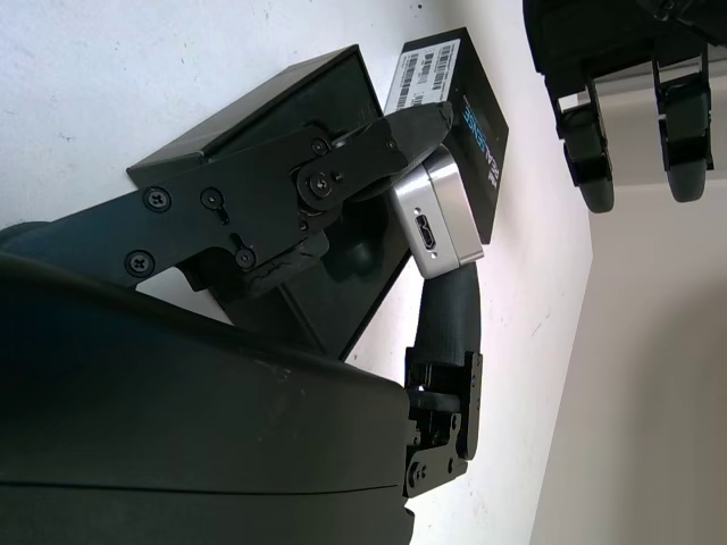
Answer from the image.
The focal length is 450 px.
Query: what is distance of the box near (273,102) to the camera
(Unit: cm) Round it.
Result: 13 centimetres.
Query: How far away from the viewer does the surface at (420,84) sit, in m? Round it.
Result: 0.25 metres.
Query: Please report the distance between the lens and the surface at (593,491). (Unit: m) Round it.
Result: 0.82 metres.
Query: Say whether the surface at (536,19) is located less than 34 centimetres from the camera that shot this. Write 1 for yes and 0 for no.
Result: 1
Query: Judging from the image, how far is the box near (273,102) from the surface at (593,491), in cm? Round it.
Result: 94 centimetres.
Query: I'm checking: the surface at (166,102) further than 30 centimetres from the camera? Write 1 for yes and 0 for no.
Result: 0
